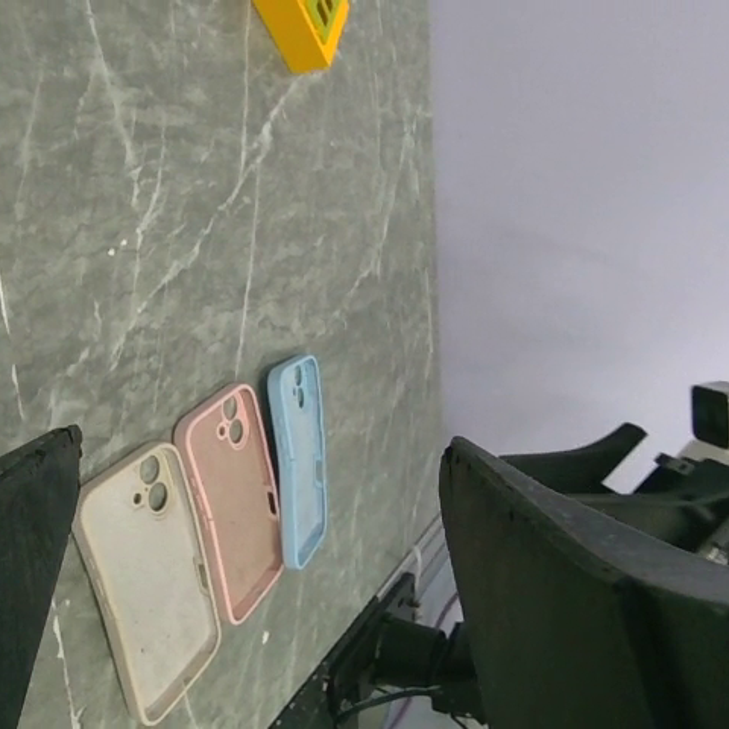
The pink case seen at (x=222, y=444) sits 42.4 centimeters from the camera.
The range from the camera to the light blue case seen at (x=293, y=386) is 49.4 centimeters.
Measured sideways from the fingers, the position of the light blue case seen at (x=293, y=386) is 1.0 centimeters to the right.
